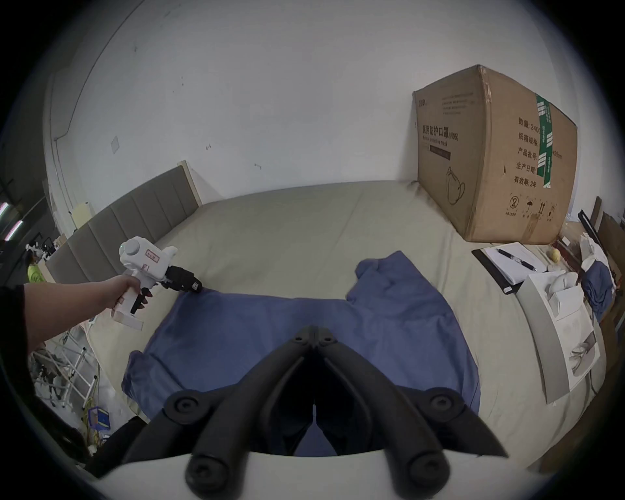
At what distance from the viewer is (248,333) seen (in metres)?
0.320

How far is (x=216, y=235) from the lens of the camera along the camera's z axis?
705mm

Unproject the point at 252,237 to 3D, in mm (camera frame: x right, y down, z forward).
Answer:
(-210, -44, 624)

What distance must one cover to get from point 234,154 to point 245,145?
10.5 centimetres

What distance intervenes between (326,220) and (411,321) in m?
0.436

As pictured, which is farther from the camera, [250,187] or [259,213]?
[250,187]

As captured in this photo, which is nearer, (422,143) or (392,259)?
(392,259)

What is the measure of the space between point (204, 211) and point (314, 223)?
848mm

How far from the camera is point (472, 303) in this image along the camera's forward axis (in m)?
0.270

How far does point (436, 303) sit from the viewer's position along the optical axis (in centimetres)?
28.6

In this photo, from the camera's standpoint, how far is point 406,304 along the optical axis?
0.314 m

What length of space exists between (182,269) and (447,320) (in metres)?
0.579

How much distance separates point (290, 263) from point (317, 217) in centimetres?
25.6

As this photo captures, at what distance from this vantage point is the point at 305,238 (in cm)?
56.1

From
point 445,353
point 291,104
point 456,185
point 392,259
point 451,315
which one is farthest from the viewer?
point 291,104

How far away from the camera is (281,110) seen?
80.8 cm

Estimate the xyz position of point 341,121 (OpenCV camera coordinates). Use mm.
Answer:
(153, -666, 800)

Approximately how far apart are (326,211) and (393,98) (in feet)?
2.328

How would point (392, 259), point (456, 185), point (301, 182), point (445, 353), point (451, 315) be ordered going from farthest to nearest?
point (301, 182)
point (456, 185)
point (392, 259)
point (451, 315)
point (445, 353)

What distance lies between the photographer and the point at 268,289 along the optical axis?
1.342 feet

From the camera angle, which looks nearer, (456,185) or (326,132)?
(456,185)

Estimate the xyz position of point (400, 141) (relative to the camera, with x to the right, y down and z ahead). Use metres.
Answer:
(0.466, -0.571, 0.796)

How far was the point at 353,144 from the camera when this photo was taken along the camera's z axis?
2.837ft
